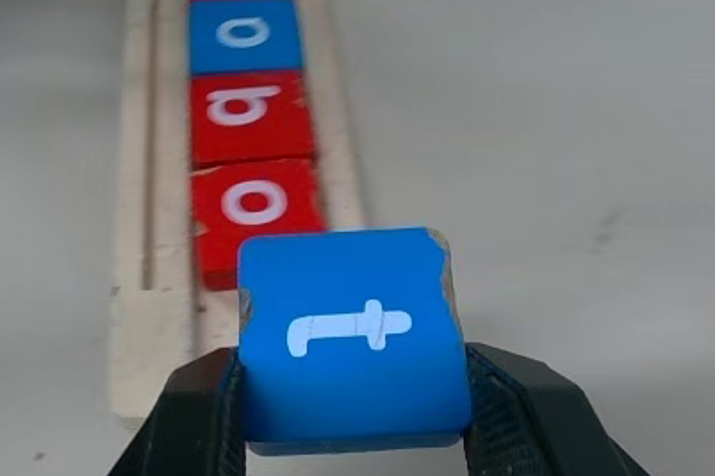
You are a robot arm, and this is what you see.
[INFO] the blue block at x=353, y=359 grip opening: 30 millimeters
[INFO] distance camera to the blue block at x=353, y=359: 93 millimeters
